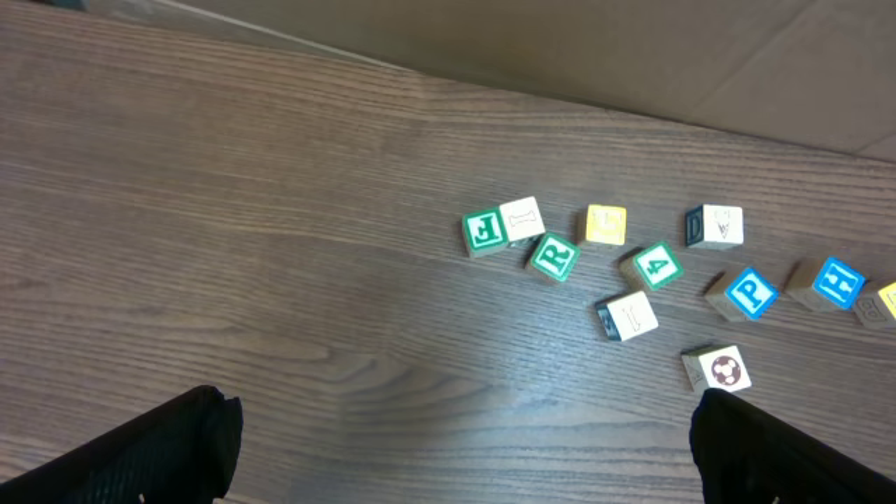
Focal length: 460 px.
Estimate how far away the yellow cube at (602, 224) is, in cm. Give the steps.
True span ~ 3.4 cm
Endpoints: (581, 224), (625, 224)
Apparent span = 625 - 581 = 44 px
Depth = focal length * true span / apparent span = 460 * 3.4 / 44 = 35.5 cm
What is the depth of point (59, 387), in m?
0.37
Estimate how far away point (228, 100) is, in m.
0.41
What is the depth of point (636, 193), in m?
0.39
